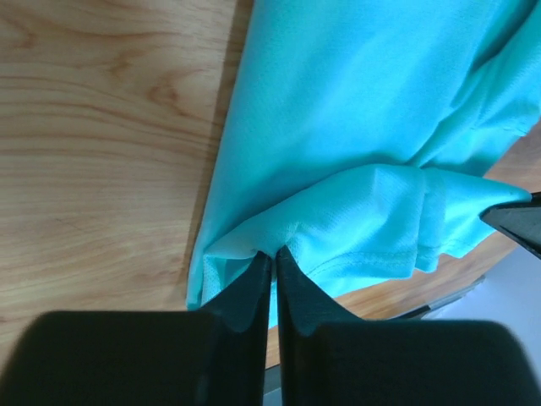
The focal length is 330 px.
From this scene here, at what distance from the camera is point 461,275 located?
586 mm

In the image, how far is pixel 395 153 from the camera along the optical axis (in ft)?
0.58

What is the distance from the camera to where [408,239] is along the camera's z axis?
0.20 m

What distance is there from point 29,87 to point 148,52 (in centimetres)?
3.2

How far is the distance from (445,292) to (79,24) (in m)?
0.71

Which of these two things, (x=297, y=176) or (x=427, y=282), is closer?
(x=297, y=176)

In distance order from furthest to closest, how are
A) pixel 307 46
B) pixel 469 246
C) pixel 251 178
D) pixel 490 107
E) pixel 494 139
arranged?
1. pixel 469 246
2. pixel 494 139
3. pixel 490 107
4. pixel 251 178
5. pixel 307 46

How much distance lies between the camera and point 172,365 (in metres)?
0.03

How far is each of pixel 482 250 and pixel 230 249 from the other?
50.0cm

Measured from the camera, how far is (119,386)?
0.094 ft

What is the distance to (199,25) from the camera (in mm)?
94

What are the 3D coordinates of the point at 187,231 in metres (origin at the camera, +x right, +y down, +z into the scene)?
(-0.042, 0.012, 0.157)

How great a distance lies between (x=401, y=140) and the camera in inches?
6.78

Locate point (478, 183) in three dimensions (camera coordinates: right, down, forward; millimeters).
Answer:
(138, -15, 222)

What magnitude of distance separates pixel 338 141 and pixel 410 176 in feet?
0.19

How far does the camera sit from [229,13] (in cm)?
9.5

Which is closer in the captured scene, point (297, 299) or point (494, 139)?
point (297, 299)

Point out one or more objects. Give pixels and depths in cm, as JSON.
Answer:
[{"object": "cloth", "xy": [355, 127], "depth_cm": 15.1}]
